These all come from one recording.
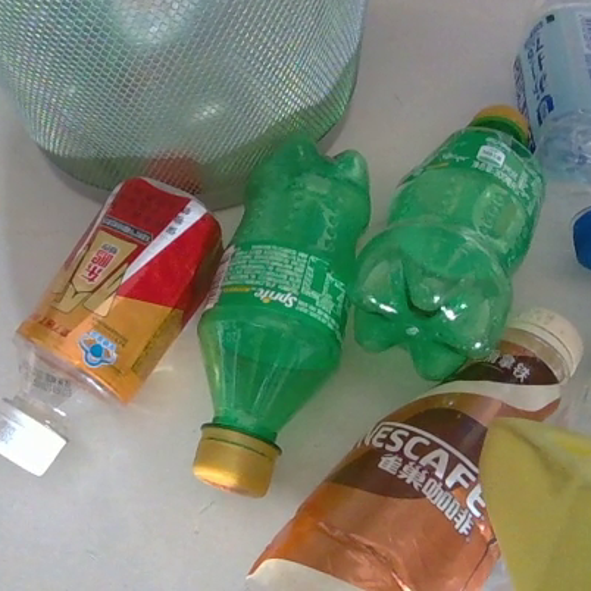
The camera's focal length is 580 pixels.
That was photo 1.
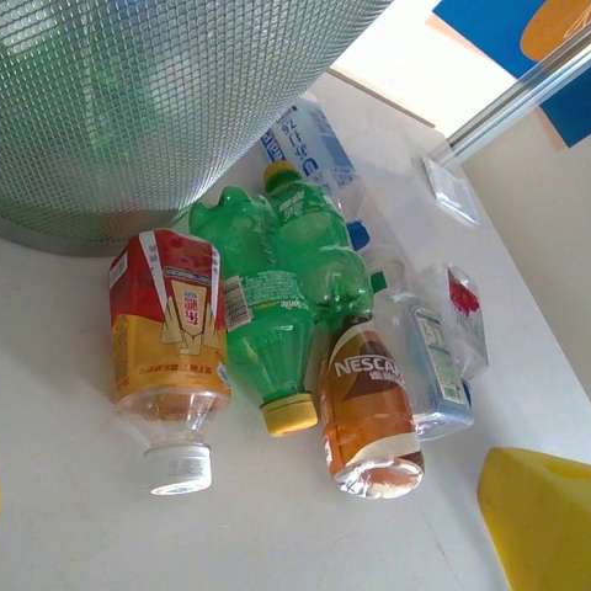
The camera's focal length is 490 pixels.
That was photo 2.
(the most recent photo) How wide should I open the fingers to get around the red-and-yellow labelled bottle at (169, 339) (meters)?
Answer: Close to 0.056 meters.
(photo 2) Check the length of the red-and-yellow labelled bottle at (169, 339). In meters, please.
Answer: Looks like 0.135 meters.
